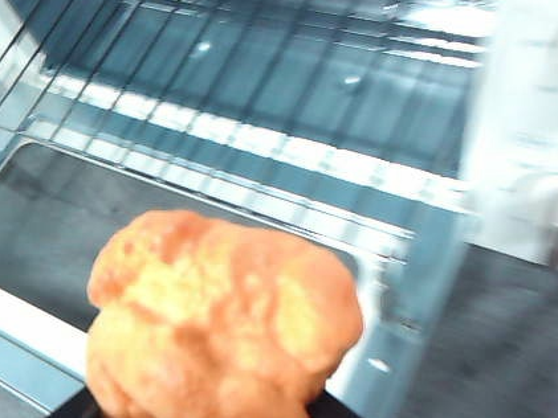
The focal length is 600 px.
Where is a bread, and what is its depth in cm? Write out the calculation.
Location: (224, 326)
Opposite edges: (91, 388), (319, 392)
Span in the image = sqrt((319 - 91)^2 + (392 - 388)^2) = 228 px
True span: about 3.8 cm
Depth = focal length * true span / span in the image = 600 * 3.8 / 228 = 10.0 cm
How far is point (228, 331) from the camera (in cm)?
9.6
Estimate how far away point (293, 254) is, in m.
0.102
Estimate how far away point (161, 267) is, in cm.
10.1
